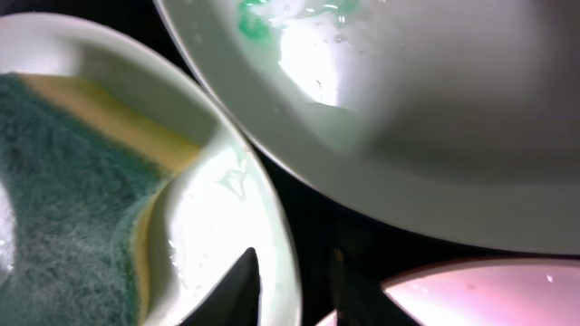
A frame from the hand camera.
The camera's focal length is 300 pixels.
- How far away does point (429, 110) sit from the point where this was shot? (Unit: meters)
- The camera is separated from point (429, 110) by 0.084m.
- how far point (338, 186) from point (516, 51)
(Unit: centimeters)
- Taking depth into account, point (338, 186) and point (516, 51) are 5.7cm apart.
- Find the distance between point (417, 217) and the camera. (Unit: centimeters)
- The range from the camera to point (417, 217) is 8.6cm.
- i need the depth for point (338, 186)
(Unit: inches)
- From where the picture was taken, point (338, 186) is about 3.5in away.
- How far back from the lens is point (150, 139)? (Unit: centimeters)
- In camera coordinates, point (150, 139) has a depth of 10.1cm.
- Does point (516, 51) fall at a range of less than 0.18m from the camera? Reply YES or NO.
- YES
